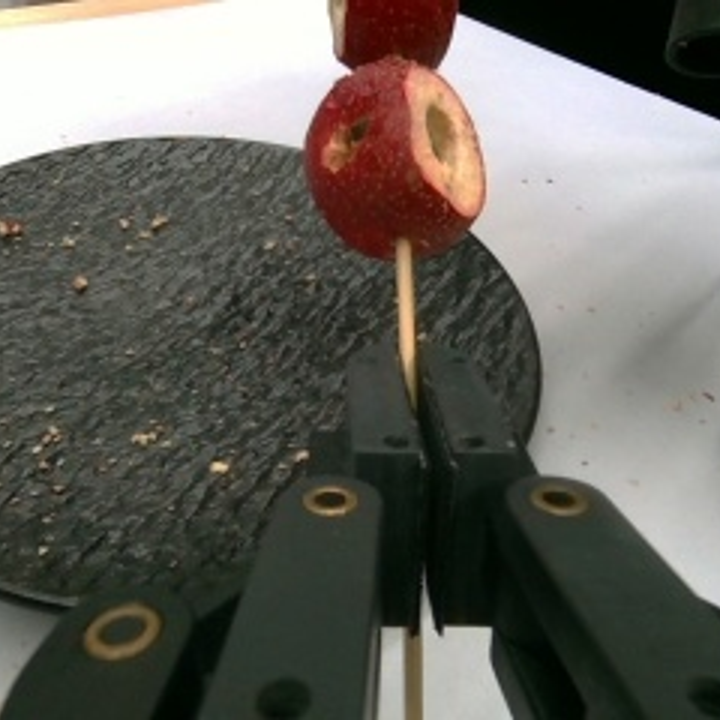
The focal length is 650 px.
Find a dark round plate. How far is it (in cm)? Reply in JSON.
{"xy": [76, 373], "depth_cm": 18.9}
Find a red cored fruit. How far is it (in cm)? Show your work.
Location: (394, 163)
Opposite edges: (361, 66), (425, 257)
Apparent size = sqrt((425 - 361)^2 + (257 - 66)^2) = 201 px
Actual size: about 2.9 cm
Distance from the camera = focal length * actual size / apparent size = 650 * 2.9 / 201 = 9.4 cm
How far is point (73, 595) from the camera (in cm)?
12.9
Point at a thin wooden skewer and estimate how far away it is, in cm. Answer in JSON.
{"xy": [406, 364], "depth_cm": 10.0}
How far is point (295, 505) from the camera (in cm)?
7.1
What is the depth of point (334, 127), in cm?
9.5
